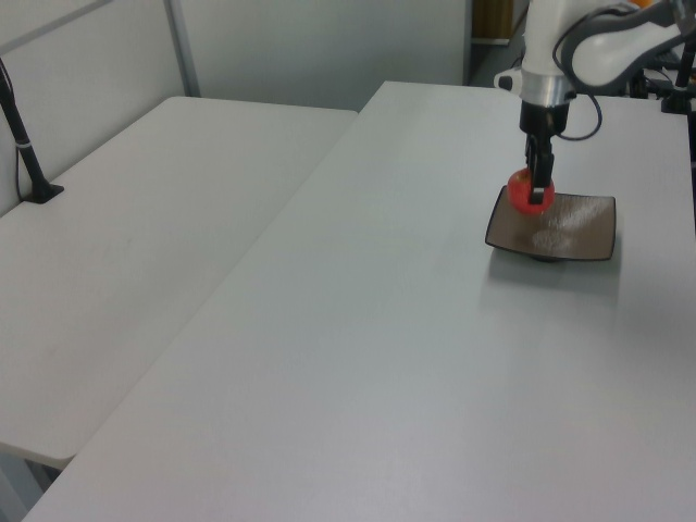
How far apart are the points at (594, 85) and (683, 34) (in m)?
0.12
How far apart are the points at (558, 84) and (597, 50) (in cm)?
13.9
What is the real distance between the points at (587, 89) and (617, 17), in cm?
10.3
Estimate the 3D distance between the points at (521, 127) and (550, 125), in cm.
5.1
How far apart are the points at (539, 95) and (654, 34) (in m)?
0.21
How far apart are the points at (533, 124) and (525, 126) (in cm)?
1.6
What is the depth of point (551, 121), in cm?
106.3
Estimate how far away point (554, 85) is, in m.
1.02
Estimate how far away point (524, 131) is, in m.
1.09
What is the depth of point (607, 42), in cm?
87.6
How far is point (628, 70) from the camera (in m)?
0.89
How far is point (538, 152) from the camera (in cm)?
109.1
